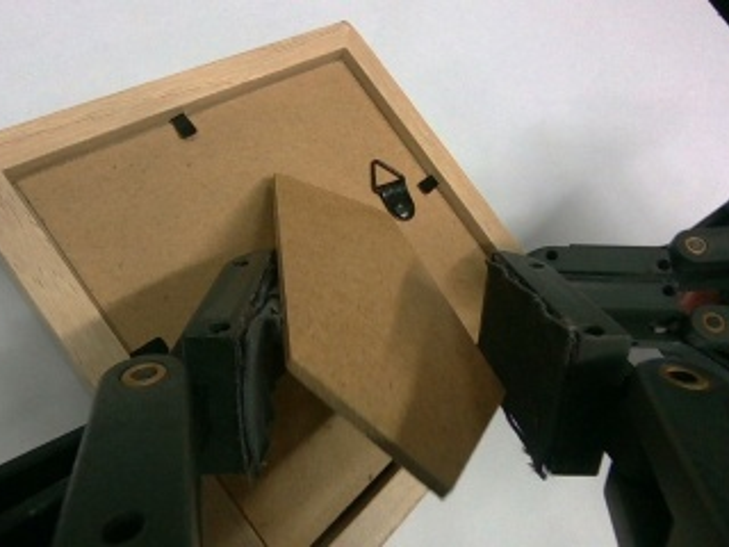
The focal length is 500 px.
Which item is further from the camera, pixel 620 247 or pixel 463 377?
pixel 620 247

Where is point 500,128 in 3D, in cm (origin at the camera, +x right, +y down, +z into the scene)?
(6.0, -6.5, 22.4)

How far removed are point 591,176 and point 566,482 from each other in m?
0.142

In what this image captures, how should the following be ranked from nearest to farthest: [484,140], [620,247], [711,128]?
[620,247], [484,140], [711,128]

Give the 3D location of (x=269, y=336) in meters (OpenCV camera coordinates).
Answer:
(-0.016, 0.011, 0.083)

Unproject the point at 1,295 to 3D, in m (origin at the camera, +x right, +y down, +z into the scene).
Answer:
(-0.089, 0.005, 0.116)

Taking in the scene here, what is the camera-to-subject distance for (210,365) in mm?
69

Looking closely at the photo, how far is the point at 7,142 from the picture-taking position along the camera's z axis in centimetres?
10.0

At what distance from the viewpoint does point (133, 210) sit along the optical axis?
111 mm

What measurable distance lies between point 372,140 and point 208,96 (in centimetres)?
5.0

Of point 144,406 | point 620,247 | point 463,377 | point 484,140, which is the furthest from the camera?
point 484,140

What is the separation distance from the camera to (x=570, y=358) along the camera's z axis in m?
0.069

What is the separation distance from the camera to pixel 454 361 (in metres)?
0.088

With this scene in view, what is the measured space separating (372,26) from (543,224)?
0.111m

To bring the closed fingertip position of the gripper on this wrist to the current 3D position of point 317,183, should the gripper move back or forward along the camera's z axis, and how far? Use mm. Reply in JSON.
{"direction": "forward", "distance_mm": 22}

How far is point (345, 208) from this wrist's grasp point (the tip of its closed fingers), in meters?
0.032

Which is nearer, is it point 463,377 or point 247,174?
point 463,377

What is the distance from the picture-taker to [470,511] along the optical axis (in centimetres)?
15.4

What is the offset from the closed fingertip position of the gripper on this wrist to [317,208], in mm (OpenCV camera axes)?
(-15, -24, 10)

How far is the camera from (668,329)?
130mm

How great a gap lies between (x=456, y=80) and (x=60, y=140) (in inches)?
6.62

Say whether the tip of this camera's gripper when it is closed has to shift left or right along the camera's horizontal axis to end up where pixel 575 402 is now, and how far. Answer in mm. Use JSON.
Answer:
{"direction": "right", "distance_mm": 26}

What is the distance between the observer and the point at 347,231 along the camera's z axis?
122mm

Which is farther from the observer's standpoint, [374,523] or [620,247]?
[620,247]

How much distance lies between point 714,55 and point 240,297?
41.7 cm

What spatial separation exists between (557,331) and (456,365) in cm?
2.0

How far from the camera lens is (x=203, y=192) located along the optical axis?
0.394ft
